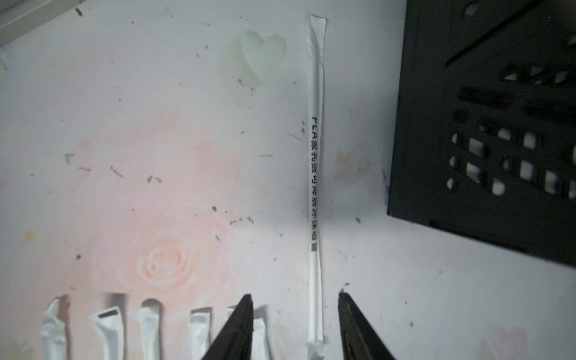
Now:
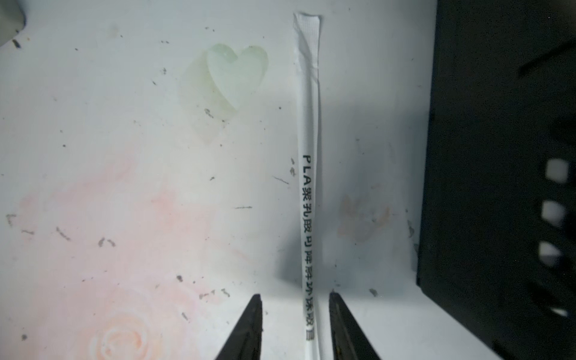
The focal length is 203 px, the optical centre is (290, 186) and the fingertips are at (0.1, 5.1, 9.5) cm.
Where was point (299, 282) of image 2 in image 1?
[306, 211]
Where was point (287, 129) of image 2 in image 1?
[300, 98]
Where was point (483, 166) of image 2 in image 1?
[426, 122]
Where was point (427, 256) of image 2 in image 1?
[394, 190]
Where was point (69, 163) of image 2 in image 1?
[123, 114]
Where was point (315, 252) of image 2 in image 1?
[319, 188]
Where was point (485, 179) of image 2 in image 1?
[427, 130]
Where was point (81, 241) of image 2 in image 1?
[132, 177]
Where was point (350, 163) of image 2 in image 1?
[344, 126]
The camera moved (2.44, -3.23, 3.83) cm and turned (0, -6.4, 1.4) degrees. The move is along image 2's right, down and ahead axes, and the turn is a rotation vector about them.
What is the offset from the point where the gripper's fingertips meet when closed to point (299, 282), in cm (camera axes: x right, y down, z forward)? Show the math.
Same point in image 1: (306, 211)
Lens distortion: small
Corrected for the turn = (306, 211) rotated by (0, 6.4, -1.4) degrees = (330, 211)
Disparity in y = 211 - 282 = -71 px
Pixels from centre = 211 - 186 = 25 px
Depth = (focal length * move down - pixels from centre * move ahead) / disparity = (203 * (-3.23) - 25 * 3.83) / (-71) = (-655.69 - 95.75) / (-71) = -751.44 / (-71) = 10.6 cm
Right of the camera: about 0.5 cm
Down from the camera: about 4.7 cm
Offset = (right, down, depth) - fingertips = (0.5, 4.7, 10.6) - (0.1, 5.1, 9.5) = (0.4, -0.4, 1.1) cm
Between the fingers? maybe
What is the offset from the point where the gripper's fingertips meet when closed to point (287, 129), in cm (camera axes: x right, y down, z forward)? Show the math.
Same point in image 1: (300, 98)
Lens distortion: small
Corrected for the turn = (300, 98) rotated by (0, 6.4, -1.4) degrees = (321, 97)
Disparity in x = 321 - 287 = 34 px
Pixels from centre = 321 - 290 = 31 px
Depth = (focal length * move right - pixels from centre * move ahead) / disparity = (203 * 2.44 - 31 * 3.83) / 34 = (495.32 - 118.73) / 34 = 376.59 / 34 = 11.1 cm
Right of the camera: about -0.2 cm
Down from the camera: about -2.9 cm
Offset = (right, down, depth) - fingertips = (-0.2, -2.9, 11.1) - (0.1, 5.1, 9.5) = (-0.3, -8.0, 1.6) cm
Between the fingers? no
